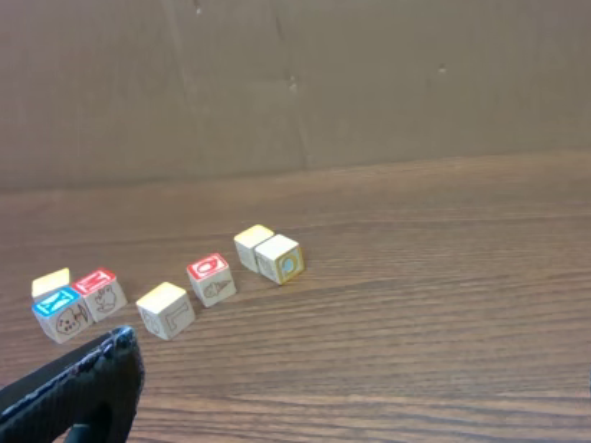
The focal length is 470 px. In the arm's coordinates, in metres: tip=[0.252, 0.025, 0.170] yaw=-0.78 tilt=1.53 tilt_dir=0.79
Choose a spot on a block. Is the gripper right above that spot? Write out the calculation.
Block: at (164, 307)
Spot straight below the gripper: below the image
Error right in the image ≈ -0.181 m
Error up in the image ≈ 0.215 m
Image right, in the arm's axes = (cos(yaw), sin(yaw)) = (cos(-0.78), sin(-0.78)) = (0.711, -0.703)
Image up, in the arm's axes = (-sin(yaw), cos(yaw)) = (0.703, 0.711)
Move = error right × image right + error up × image up = -0.181 × (0.711, -0.703) + 0.215 × (0.703, 0.711) = (0.022, 0.280) m
Goal = tip + move = (0.252, 0.025) + (0.022, 0.280) = (0.274, 0.305) m
Length of the move = √(0.022² + 0.280²) = 0.281 m
Lined up (within 0.02 m)? 0.281 ≥ 0.02, so no
